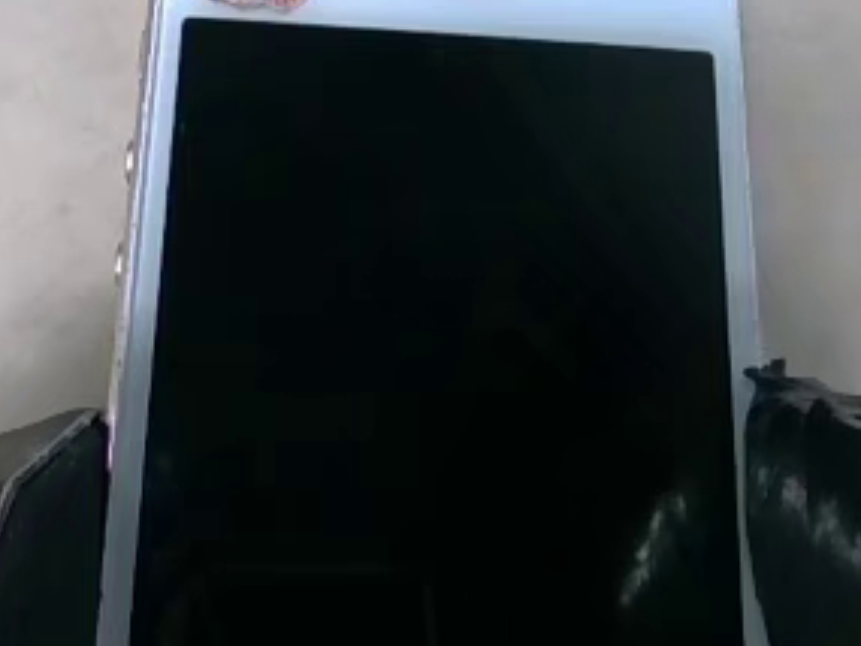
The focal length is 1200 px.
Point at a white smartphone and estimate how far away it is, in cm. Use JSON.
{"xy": [466, 86], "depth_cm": 11.1}
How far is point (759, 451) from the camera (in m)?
0.10
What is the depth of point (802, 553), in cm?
8.9
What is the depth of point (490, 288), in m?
0.10
